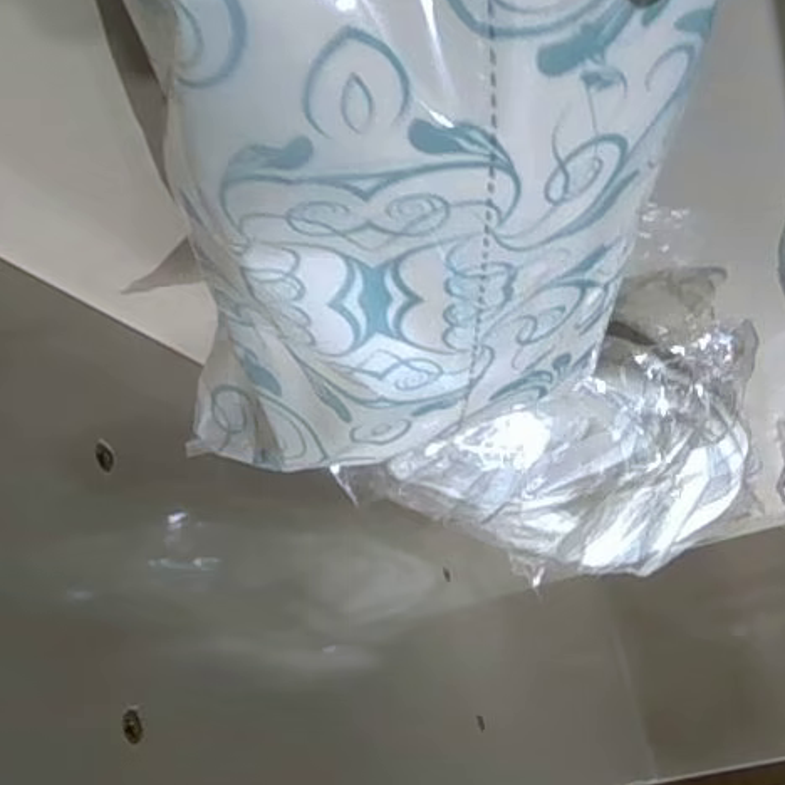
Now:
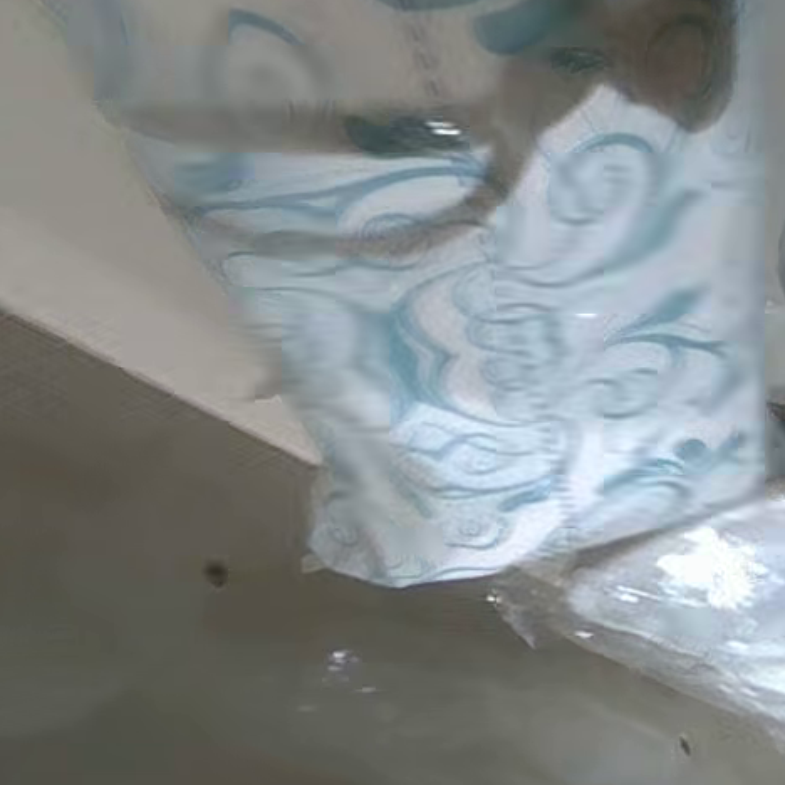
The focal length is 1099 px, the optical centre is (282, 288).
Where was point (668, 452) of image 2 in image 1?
[548, 364]
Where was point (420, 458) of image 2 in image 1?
[363, 377]
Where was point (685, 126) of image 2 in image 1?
[651, 125]
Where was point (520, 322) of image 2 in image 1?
[489, 277]
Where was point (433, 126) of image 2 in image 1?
[482, 130]
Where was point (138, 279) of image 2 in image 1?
[41, 182]
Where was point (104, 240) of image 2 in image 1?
[16, 145]
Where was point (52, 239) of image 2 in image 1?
out of view
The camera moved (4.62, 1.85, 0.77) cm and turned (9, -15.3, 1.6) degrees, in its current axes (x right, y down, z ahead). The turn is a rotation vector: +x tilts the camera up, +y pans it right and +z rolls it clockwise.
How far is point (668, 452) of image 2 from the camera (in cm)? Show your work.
Match in image 1: (548, 364)
Lens distortion: small
Corrected for the turn = (548, 364) rotated by (-9, 15.3, -1.6) degrees = (906, 548)
Disparity in x = 906 − 668 = 238 px
Pixels from centre = 906 − 282 = 624 px
Depth = (focal length × move right − pixels from centre × move ahead) / disparity = (1099 × 4.62 − 624 × 0.77) / 238 = (5077.38 − 480.48) / 238 = 4596.9 / 238 = 19.3 cm
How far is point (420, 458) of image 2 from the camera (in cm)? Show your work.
Match in image 1: (363, 377)
Lens distortion: small
Corrected for the turn = (363, 377) rotated by (-9, 15.3, -1.6) degrees = (684, 559)
Disparity in x = 684 − 420 = 264 px
Pixels from centre = 684 − 282 = 402 px
Depth = (focal length × move right − pixels from centre × move ahead) / disparity = (1099 × 4.62 − 402 × 0.77) / 264 = (5077.38 − 309.54) / 264 = 4767.84 / 264 = 18.1 cm
